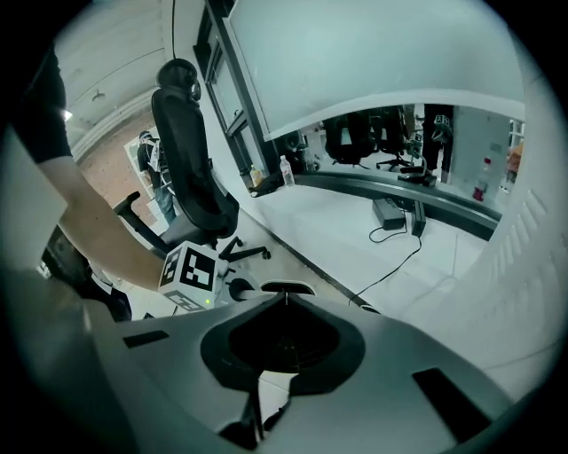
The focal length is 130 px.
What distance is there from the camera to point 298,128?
719mm

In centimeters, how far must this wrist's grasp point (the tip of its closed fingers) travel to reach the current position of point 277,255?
91.3

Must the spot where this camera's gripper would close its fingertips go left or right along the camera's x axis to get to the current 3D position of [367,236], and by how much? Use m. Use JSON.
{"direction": "right", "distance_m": 0.267}

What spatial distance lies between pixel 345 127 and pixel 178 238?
1.513 meters

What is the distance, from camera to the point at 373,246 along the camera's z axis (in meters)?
0.361

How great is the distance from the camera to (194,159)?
480 millimetres

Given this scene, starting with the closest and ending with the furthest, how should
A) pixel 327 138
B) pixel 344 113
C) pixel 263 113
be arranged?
pixel 344 113 < pixel 263 113 < pixel 327 138

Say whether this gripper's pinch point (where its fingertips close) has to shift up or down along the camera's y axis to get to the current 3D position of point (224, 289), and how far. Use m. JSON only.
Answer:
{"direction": "down", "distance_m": 0.053}

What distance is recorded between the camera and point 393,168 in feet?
5.410

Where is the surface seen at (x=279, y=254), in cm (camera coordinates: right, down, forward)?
(-6.5, 20.5, 100.7)

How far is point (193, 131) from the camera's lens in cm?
44.4

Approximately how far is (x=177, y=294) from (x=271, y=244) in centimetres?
100.6

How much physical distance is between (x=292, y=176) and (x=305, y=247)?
538mm

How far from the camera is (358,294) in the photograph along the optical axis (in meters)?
0.512

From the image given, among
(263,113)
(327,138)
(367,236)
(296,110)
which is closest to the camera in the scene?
(367,236)

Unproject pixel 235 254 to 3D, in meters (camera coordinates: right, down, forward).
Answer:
(-0.385, 0.192, 0.946)

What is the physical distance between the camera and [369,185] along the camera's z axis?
563mm

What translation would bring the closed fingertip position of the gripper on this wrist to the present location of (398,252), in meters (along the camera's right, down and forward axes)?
(0.318, 0.015, 0.208)

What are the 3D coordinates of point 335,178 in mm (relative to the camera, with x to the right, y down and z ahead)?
(281, -294, 747)

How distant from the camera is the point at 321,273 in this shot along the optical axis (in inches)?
28.26

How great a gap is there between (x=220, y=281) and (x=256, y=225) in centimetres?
129.5

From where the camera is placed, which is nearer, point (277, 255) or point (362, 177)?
point (362, 177)

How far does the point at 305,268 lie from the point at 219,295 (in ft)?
2.300

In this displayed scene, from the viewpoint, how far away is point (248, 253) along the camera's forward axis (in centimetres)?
95.8

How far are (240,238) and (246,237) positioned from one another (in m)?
0.063
